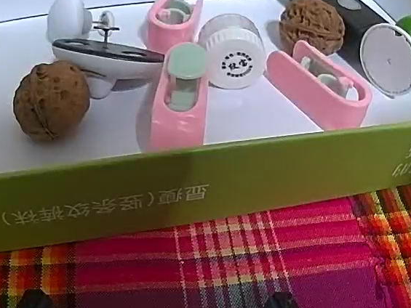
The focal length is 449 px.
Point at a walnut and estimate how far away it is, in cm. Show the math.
Location: (50, 99)
Opposite edges: (13, 110), (89, 92)
Apparent size = √((89 − 13)² + (110 − 92)²) = 78 px
Physical size ≈ 2.8 cm
Distance from the camera = focal length × physical size ÷ apparent size = 449 × 2.8 ÷ 78 = 16.1 cm
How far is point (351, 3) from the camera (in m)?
0.20
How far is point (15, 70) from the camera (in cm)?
19.4
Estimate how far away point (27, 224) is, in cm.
12.6
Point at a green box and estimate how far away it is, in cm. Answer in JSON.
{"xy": [85, 202], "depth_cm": 12.3}
